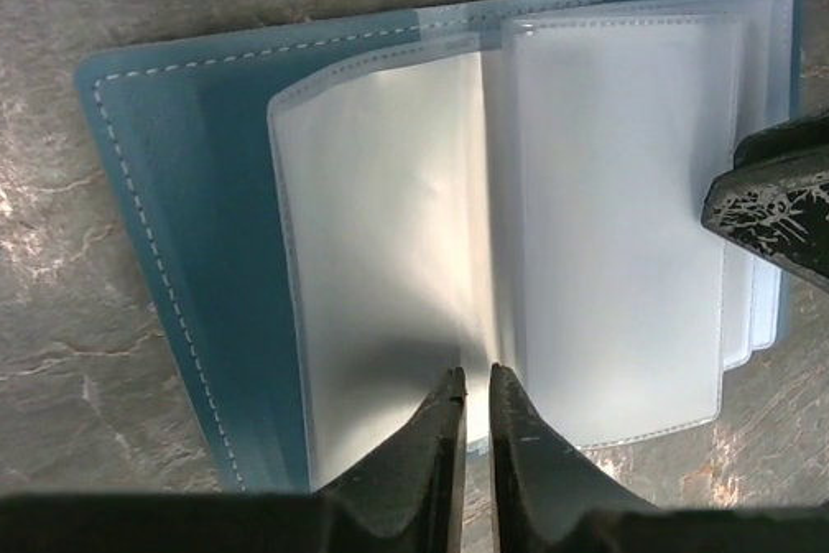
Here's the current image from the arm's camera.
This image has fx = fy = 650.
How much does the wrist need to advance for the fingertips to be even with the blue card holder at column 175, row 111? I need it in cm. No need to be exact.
2
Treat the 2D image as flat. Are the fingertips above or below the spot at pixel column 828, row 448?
above
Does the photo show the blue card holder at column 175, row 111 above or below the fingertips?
above
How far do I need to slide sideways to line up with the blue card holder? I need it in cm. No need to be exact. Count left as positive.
+5
